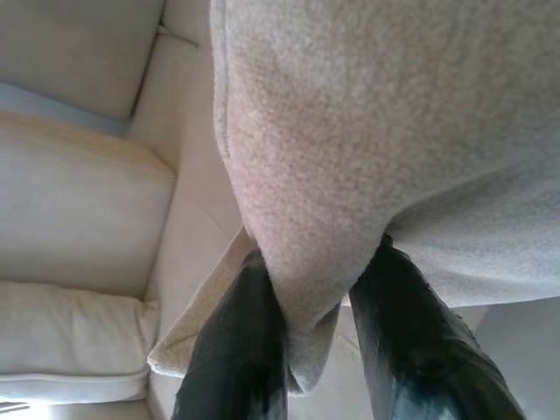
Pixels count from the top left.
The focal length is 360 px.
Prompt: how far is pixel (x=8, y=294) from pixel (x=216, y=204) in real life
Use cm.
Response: 49.9 cm

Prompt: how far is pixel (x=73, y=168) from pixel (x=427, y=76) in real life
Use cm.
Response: 87.7 cm

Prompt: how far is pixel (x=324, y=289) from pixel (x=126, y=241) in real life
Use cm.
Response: 88.0 cm

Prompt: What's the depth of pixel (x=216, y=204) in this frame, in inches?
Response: 28.0 in

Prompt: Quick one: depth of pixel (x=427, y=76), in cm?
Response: 5.6 cm

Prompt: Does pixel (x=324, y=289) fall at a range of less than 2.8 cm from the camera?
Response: No

